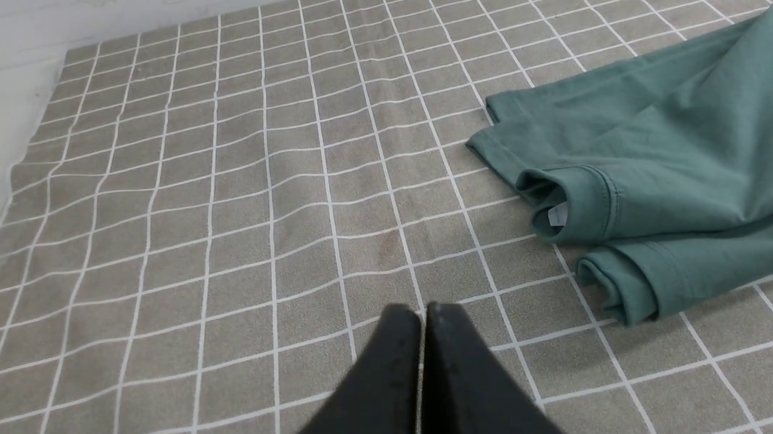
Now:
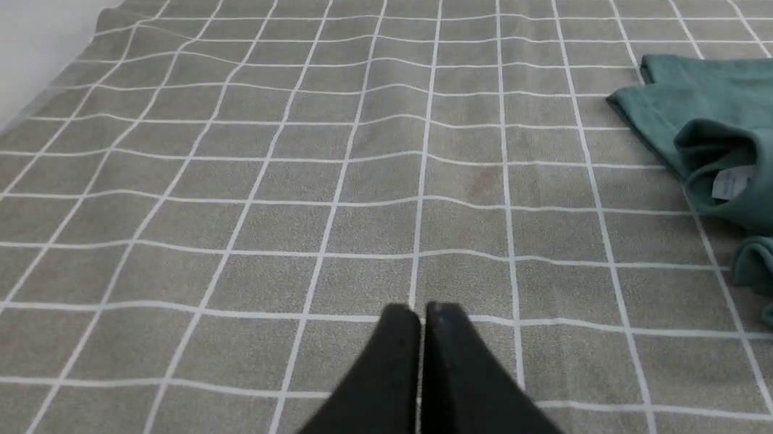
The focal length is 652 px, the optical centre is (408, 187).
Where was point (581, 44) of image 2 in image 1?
[436, 95]
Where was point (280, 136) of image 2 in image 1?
[211, 251]
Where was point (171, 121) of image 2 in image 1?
[112, 262]
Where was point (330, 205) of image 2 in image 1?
[271, 303]
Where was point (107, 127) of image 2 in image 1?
[59, 285]
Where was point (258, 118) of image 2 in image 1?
[187, 238]
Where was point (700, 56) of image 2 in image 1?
[531, 83]
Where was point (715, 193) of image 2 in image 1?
[552, 223]
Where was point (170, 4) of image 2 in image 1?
[71, 143]
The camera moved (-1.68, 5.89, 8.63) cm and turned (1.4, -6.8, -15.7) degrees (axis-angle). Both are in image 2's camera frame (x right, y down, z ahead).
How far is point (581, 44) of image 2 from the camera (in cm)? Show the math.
Same point in image 1: (436, 95)
Lens distortion: small
Without the rotation = (436, 95) rotated by (-1.4, 6.8, 15.7) degrees = (535, 132)
Parallax in y = 132 - 44 = 88 px
Pixels from centre = 132 - 187 = -55 px
Depth = (focal length * move down - pixels from centre * move ahead) / parallax = (652 * 5.89 - (-55) * 8.63) / 88 = (3840.28 - (-474.65)) / 88 = 4314.93 / 88 = 49.0 cm
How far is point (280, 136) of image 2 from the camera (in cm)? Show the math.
Same point in image 1: (211, 251)
Lens distortion: small
Without the rotation = (211, 251) rotated by (-1.4, 6.8, 15.7) degrees = (280, 221)
Parallax in y = 221 - 136 = 85 px
Pixels from centre = 221 - 187 = 34 px
Depth = (focal length * move down - pixels from centre * move ahead) / parallax = (652 * 5.89 - 34 * 8.63) / 85 = (3840.28 - 293.42) / 85 = 3546.86 / 85 = 41.7 cm
